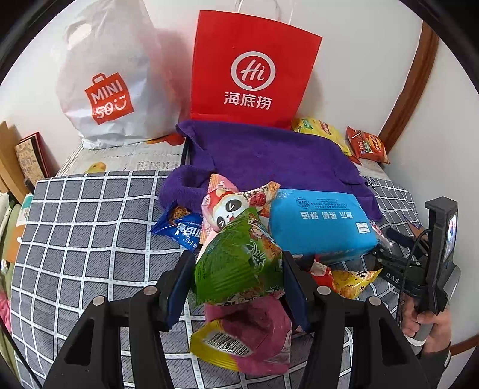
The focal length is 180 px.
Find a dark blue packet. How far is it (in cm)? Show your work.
Location: (180, 230)
Edges: (173, 240), (187, 209)
Apparent size = sqrt((187 - 173)**2 + (240 - 209)**2) = 34 px
True size ~ 4.1 cm
Distance = focal length * true size / apparent size = 180 * 4.1 / 34 = 21.7 cm
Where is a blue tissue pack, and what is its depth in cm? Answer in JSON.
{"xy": [320, 221], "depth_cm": 18.3}
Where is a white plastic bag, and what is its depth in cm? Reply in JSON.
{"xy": [111, 84], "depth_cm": 20.3}
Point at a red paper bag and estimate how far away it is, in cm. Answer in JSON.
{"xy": [248, 69], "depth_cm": 26.8}
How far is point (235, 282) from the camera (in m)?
0.084
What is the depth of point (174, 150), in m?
0.322
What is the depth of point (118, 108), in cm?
24.4
